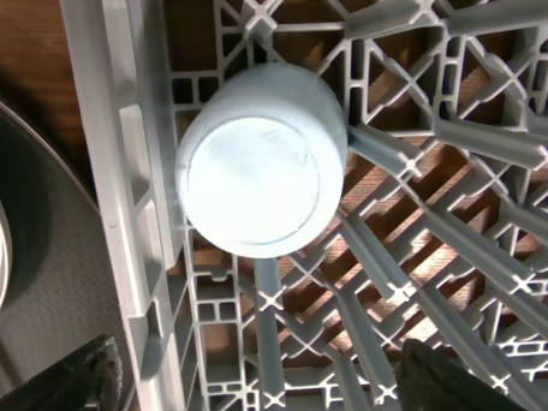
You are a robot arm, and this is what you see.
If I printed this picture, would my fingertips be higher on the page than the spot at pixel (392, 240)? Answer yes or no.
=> no
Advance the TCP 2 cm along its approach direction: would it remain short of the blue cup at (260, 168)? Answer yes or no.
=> yes
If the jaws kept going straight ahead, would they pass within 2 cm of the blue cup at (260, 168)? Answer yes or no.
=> no
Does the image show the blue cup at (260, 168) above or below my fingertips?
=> above
